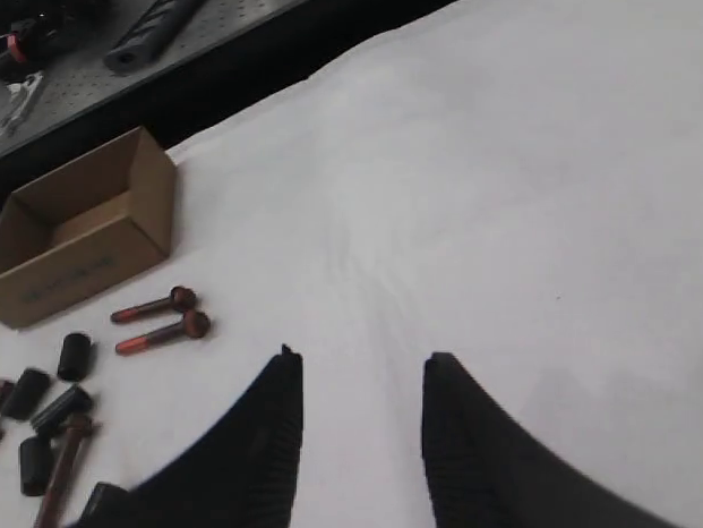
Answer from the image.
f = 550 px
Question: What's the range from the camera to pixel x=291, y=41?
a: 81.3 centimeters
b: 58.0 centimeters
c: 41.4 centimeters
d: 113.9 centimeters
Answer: b: 58.0 centimeters

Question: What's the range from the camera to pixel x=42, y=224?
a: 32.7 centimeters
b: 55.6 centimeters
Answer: b: 55.6 centimeters

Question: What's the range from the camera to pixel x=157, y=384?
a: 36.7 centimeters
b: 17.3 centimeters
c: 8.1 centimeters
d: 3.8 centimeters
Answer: a: 36.7 centimeters

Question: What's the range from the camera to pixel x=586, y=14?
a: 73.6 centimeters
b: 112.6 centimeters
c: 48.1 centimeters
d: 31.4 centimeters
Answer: c: 48.1 centimeters

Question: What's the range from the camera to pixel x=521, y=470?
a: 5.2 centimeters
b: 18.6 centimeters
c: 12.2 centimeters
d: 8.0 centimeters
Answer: d: 8.0 centimeters

